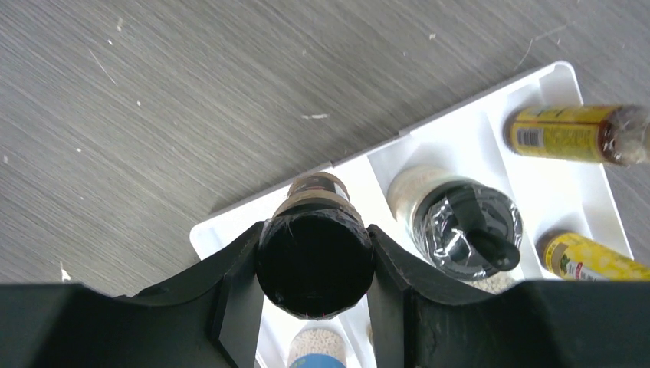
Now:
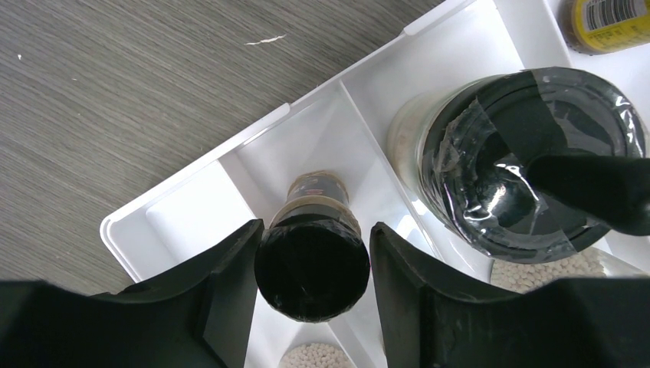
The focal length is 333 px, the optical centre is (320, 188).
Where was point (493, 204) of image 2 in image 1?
[448, 249]
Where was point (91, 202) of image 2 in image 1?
[170, 210]
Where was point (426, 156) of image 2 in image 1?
[417, 218]
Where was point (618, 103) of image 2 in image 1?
[511, 207]
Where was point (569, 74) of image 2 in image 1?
[490, 191]
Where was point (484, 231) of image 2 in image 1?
[443, 262]
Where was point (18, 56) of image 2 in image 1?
[138, 102]
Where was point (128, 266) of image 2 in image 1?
hidden
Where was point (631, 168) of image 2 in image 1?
[500, 244]
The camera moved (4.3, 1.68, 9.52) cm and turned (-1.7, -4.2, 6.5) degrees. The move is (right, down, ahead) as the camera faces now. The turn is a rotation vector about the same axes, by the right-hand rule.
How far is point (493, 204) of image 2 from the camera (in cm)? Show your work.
Match in image 1: (448, 249)
Lens distortion: small
With the camera's turn undone = (448, 249) rotated by (1.7, 4.2, -6.5) degrees = (482, 224)
Shift in y = 224 - 204 = 20 px
Pixels from centre = 224 - 188 = 36 px
Depth = (focal length × move down - pixels from centre × move ahead) / shift = (333 × 1.68 - 36 × 9.52) / 20 = (559.44 - 342.72) / 20 = 216.72 / 20 = 10.8 cm
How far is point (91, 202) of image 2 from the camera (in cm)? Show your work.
Match in image 1: (170, 210)
Lens distortion: small
With the camera's turn undone = (170, 210) rotated by (1.7, 4.2, -6.5) degrees = (201, 215)
Shift in x = 201 - 91 = 110 px
Pixels from centre = 201 - 320 = -119 px
Depth = (focal length × move right - pixels from centre × move ahead) / shift = (333 × 4.3 - (-119) × 9.52) / 110 = (1431.9 - (-1132.88)) / 110 = 2564.78 / 110 = 23.3 cm
